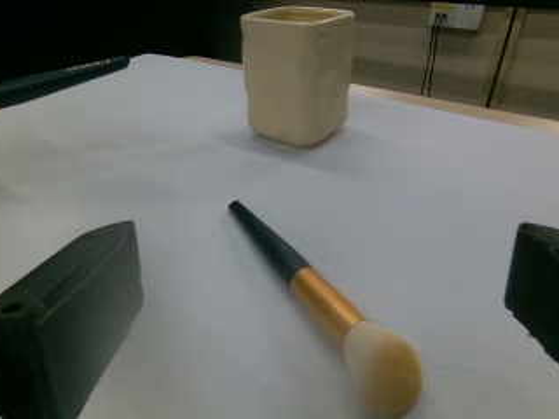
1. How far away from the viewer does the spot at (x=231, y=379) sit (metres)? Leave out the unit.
0.167
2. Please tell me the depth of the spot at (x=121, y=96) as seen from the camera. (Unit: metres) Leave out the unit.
0.493
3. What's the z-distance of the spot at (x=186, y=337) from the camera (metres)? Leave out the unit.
0.186
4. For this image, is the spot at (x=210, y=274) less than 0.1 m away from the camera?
Nope.
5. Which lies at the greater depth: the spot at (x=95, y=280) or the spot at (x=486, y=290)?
spot at (x=486, y=290)
